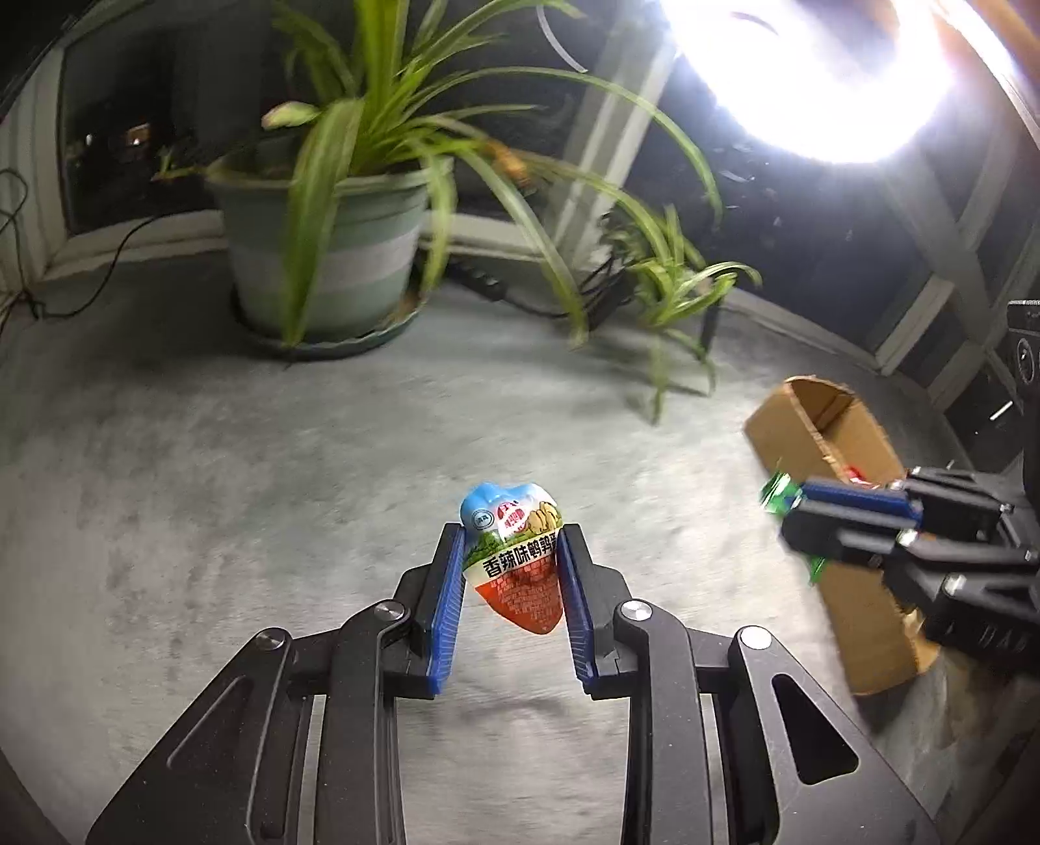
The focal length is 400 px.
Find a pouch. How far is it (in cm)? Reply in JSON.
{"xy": [517, 566], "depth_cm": 11.2}
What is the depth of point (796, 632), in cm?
19.1
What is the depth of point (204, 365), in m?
0.200
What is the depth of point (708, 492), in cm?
24.8
